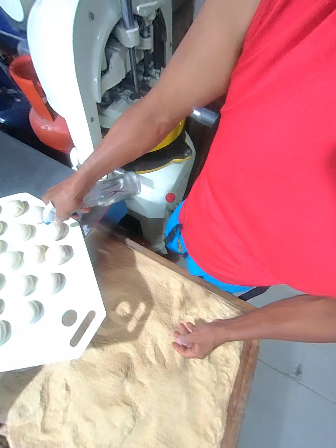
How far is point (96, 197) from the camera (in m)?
0.402
